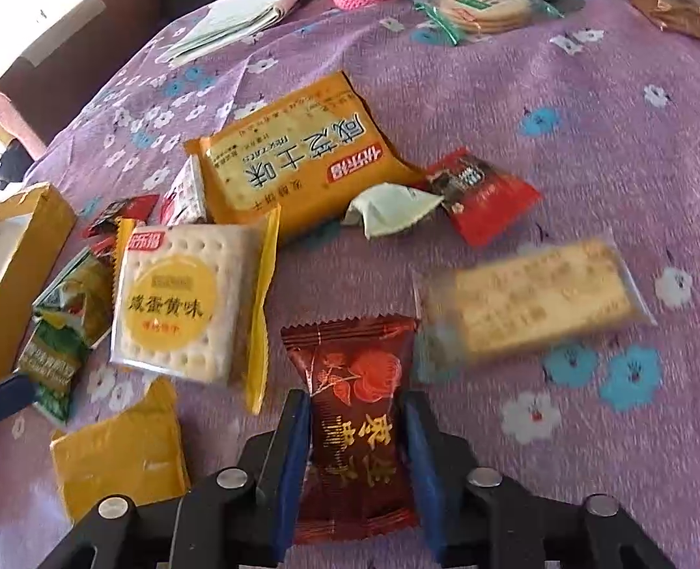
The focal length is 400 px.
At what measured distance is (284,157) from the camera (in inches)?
7.16

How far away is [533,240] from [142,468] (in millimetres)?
187

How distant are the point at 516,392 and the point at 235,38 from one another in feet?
1.459

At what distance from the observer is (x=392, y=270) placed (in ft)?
0.553

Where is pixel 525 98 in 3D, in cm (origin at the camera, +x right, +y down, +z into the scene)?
(9.8, -10.6, 19.4)

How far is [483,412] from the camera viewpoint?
0.128m

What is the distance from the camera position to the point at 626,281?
0.121 meters

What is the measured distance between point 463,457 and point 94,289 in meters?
0.195

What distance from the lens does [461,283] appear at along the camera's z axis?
14.7 cm

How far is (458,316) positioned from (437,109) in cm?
13.1

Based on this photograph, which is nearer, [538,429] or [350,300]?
[538,429]

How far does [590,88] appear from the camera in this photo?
7.23 inches

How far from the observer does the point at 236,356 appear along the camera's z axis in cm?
15.0

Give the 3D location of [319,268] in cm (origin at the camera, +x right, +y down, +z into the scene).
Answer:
(-1.4, -0.7, 18.1)

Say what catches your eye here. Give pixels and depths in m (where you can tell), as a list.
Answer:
- dark red snack packet [358,418]: 0.109 m
- orange cracker pack [303,158]: 0.181 m
- clear biscuit pack [531,301]

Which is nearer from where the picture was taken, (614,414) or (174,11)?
(614,414)

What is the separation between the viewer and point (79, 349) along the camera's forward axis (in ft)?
0.653
